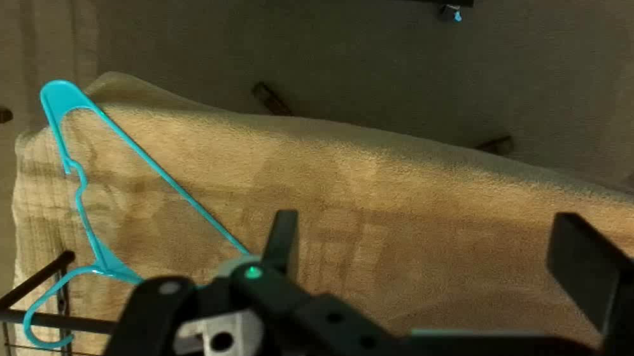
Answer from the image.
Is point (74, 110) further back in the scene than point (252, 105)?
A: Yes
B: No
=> B: No
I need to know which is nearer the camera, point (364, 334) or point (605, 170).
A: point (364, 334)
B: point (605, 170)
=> A: point (364, 334)
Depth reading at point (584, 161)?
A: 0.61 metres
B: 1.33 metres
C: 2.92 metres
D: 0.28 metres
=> B: 1.33 metres
